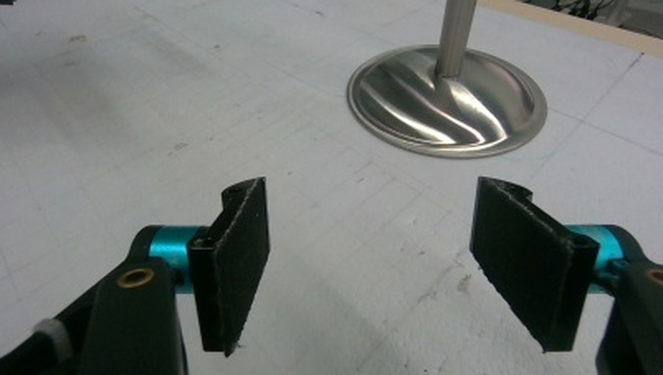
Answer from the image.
<question>how far past the spot at pixel (108,156) is the spot at pixel (405,42), depth-wise
No need to be exact.</question>
<answer>The spot at pixel (405,42) is 89 mm farther back.</answer>
<question>Which is at a greater distance from the camera, the spot at pixel (452,182) or the spot at pixel (424,70)?</question>
<answer>It's the spot at pixel (424,70).</answer>
<question>What depth does the camera see the spot at pixel (58,40) at? No need to be exact.</question>
<answer>Depth: 373 mm.</answer>
<question>What is the distance between the camera and the spot at pixel (53,306)? No need to be exact.</question>
<answer>About 173 mm.</answer>
<question>Give me the range from the camera to the spot at pixel (553,304). No need to be exact.</question>
<answer>Depth: 71 mm.</answer>
